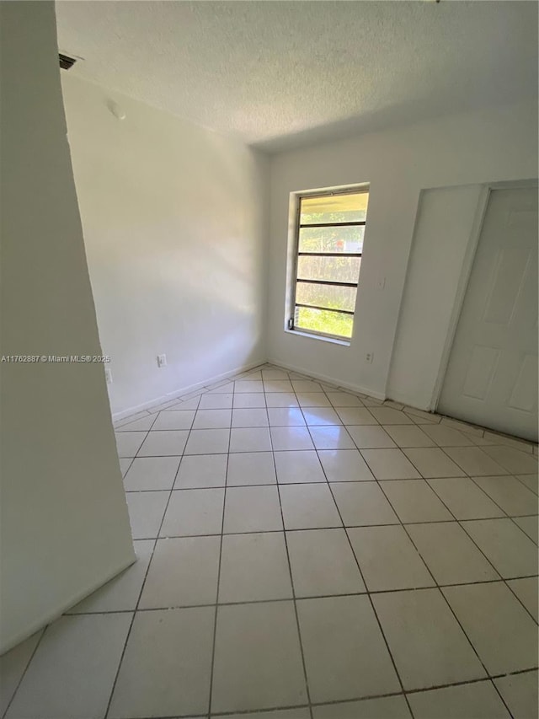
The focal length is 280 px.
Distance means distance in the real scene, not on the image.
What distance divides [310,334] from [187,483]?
7.27 ft

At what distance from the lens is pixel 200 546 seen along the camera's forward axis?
1383 millimetres

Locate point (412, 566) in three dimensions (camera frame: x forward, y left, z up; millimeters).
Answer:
(1324, -676, -977)

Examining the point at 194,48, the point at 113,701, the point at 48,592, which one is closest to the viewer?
the point at 113,701

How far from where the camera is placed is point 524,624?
1.12 m

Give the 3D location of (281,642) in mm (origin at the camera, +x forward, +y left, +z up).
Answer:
(1047, -46, -1059)

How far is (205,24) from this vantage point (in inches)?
50.9

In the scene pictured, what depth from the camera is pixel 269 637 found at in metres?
1.06

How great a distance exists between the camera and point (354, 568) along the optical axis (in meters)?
1.30

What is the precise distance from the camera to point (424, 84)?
1713 mm

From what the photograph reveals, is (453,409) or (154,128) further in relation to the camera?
(453,409)

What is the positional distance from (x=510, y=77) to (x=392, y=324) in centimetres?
170

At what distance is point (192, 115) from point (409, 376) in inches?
115

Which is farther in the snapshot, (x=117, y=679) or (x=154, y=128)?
(x=154, y=128)

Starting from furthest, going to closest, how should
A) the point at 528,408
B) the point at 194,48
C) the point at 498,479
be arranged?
the point at 528,408
the point at 498,479
the point at 194,48

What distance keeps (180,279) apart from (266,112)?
1454mm

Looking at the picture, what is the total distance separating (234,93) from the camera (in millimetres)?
1860

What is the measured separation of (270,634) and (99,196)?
266cm

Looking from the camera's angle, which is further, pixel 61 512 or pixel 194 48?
pixel 194 48

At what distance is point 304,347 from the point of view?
11.1 ft

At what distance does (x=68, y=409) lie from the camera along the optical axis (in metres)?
0.95

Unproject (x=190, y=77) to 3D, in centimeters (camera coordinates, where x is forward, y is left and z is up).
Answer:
(170, 48, 171)

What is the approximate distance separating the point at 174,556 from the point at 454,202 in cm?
303
